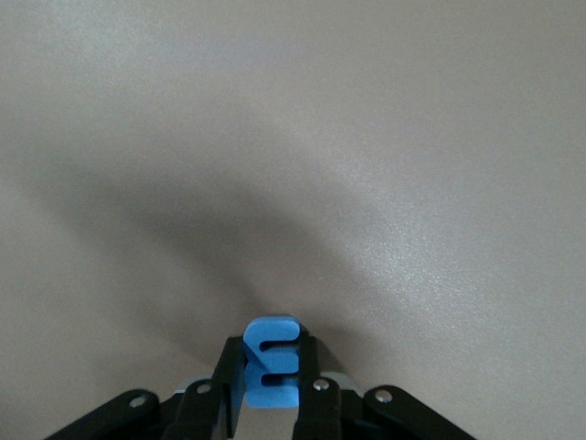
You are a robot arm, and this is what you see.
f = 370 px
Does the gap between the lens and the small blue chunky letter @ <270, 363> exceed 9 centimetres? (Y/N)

Y.

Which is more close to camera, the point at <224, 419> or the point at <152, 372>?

point at <224, 419>

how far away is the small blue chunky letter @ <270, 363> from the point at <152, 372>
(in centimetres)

5.4

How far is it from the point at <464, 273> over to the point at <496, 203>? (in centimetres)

3.3

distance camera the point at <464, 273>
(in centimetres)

15.6

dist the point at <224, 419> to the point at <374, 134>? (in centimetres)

12.4

